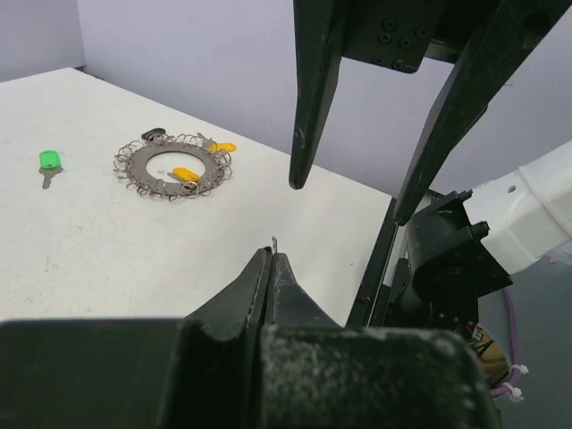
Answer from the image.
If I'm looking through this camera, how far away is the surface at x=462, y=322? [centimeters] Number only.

30.4

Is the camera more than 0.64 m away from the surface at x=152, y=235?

no

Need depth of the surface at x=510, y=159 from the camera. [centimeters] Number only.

53.1

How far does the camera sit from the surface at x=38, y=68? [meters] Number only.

0.677

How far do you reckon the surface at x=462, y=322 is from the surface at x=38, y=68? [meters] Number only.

0.830

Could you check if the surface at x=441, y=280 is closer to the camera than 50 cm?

yes

